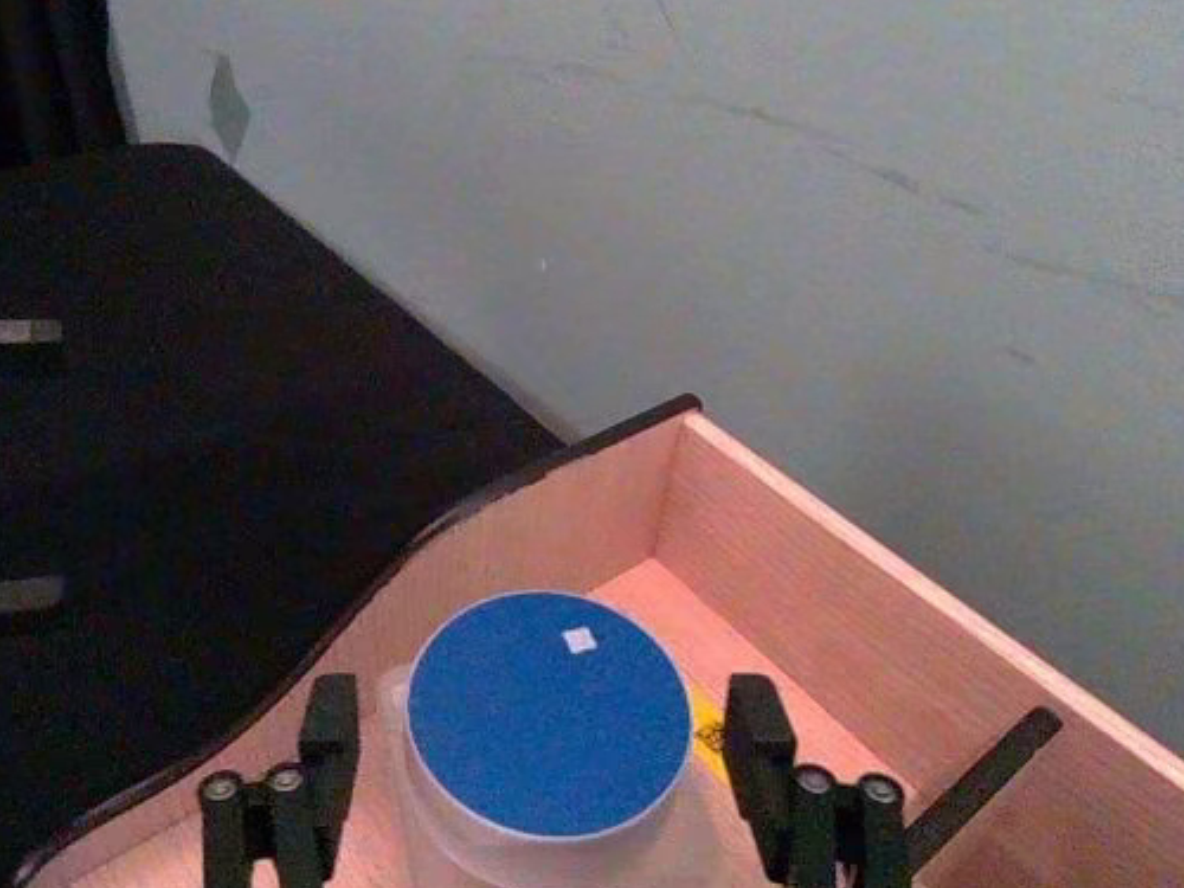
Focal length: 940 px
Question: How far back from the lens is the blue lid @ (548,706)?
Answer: 17.0 cm

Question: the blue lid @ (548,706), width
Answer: 5.2 cm

